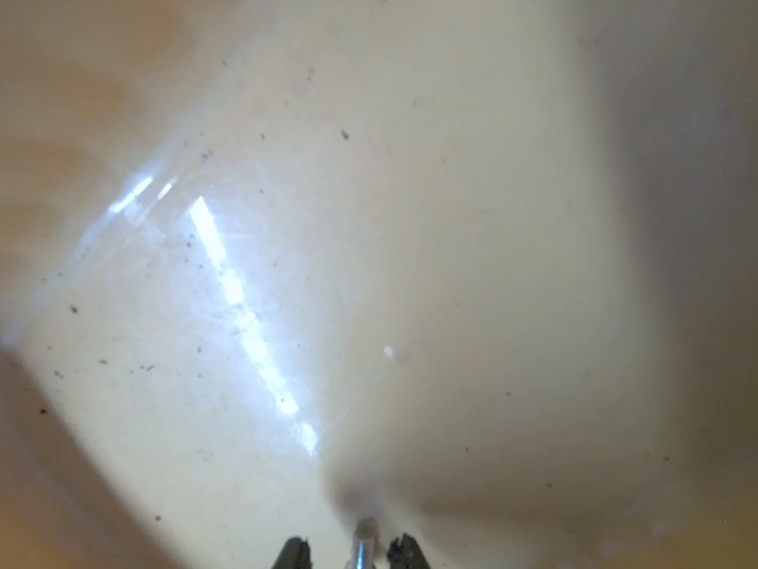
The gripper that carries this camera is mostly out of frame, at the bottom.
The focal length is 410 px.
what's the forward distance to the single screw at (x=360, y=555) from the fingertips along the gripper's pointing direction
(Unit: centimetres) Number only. 1.2
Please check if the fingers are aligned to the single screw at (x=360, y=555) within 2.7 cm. yes
